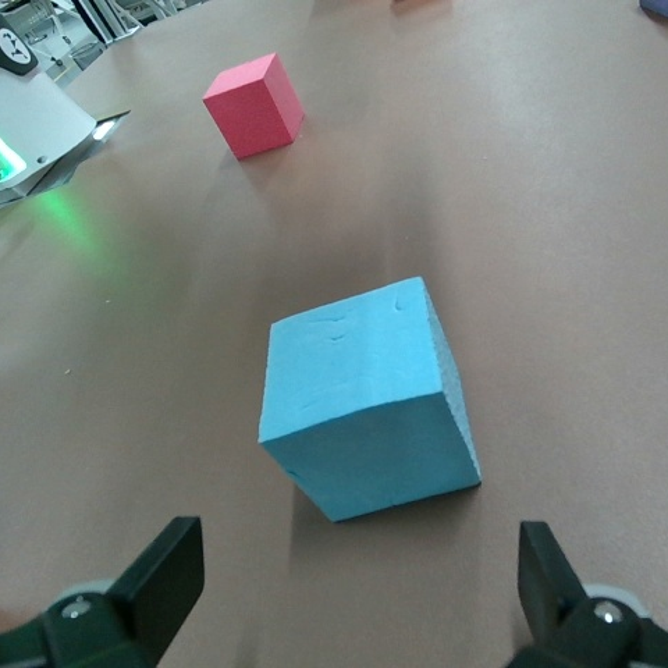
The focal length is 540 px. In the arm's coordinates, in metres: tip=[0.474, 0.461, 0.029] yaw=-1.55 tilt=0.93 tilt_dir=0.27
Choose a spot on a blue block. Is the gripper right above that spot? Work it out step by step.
Blue block: at (368, 404)
Going straight down, the gripper lands at: (402, 573)
Error right in the picture ~ 0.009 m, after correcting for the viewing angle (in raw pixels, the point is left of the landing spot)
Error up in the picture ~ 0.031 m
Picture right, in the arm's axes = (cos(yaw), sin(yaw)) = (cos(-1.55), sin(-1.55)) = (0.021, -1.000)
Picture up, in the arm's axes = (-sin(yaw), cos(yaw)) = (1.000, 0.021)
Move = error right * picture right + error up * picture up = 0.009 * (0.021, -1.000) + 0.031 * (1.000, 0.021) = (0.031, -0.008) m
New position = tip + move = (0.474, 0.461) + (0.031, -0.008) = (0.505, 0.453) m
Length of the move = sqrt(0.031**2 + (-0.008)**2) = 0.032 m
Lined up (within 0.02 m)? 0.032 >= 0.02, so no
